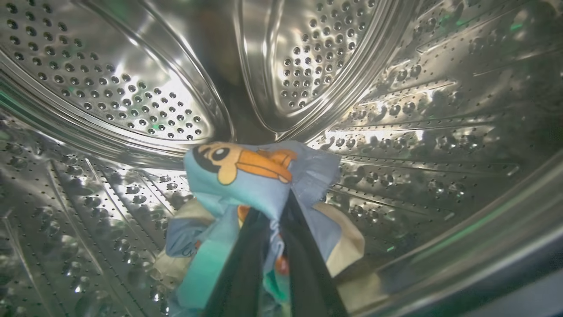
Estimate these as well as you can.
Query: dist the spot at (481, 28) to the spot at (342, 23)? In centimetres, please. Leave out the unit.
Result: 14.5
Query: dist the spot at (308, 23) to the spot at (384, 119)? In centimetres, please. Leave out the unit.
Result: 15.5
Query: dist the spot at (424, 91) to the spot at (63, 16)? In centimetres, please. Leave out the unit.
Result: 41.0
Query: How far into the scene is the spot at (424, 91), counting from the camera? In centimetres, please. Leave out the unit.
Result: 25.2
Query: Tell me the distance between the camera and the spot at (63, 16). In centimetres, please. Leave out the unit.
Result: 21.2
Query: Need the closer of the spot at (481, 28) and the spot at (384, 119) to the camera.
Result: spot at (481, 28)
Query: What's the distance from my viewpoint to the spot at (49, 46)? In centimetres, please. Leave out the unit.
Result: 22.8
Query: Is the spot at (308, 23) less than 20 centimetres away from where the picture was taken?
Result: No
